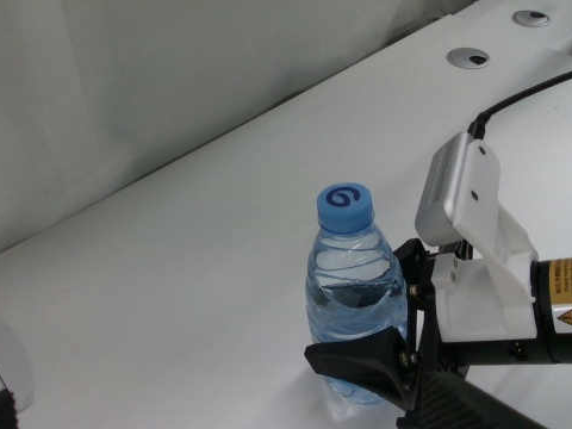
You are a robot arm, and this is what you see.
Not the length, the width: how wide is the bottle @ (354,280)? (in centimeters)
5.1 centimeters
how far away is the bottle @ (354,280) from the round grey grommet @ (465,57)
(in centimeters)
52.5 centimeters
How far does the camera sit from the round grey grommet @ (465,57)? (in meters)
0.710 meters
